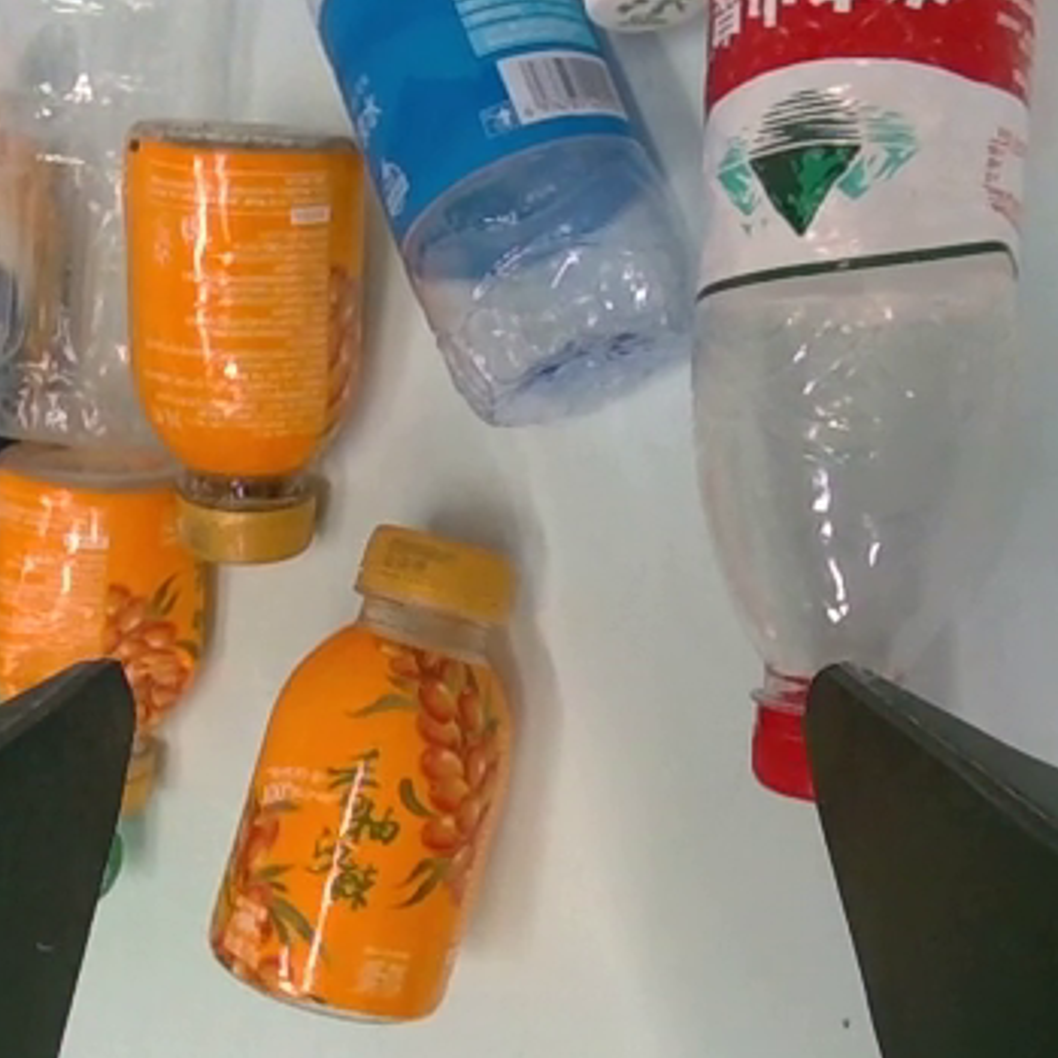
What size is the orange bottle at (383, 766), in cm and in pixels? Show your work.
Real size ≈ 11.6 cm
Opposite edges: (314, 1006), (448, 543)
Apparent size = √((448 − 314)² + (1006 − 543)²) = 482 px
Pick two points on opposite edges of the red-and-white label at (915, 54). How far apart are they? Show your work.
Real size ≈ 5.9 cm
Opposite edges: (710, 54), (1032, 54)
Apparent size = 1032 − 710 = 322 px
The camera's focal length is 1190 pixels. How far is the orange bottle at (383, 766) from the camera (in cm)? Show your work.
Depth = focal length × real size ÷ apparent size = 1190 × 11.6 ÷ 482 = 28.6 cm
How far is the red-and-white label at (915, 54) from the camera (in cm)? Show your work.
Depth = focal length × real size ÷ apparent size = 1190 × 5.9 ÷ 322 = 21.8 cm
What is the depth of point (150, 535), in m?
0.349
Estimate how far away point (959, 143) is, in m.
0.210
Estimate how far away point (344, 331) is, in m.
0.320
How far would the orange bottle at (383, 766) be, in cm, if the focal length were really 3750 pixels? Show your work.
Depth = focal length × real size ÷ apparent size = 3750 × 11.6 ÷ 482 = 90.2 cm
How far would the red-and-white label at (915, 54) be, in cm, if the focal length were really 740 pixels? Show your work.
Depth = focal length × real size ÷ apparent size = 740 × 5.9 ÷ 322 = 13.6 cm
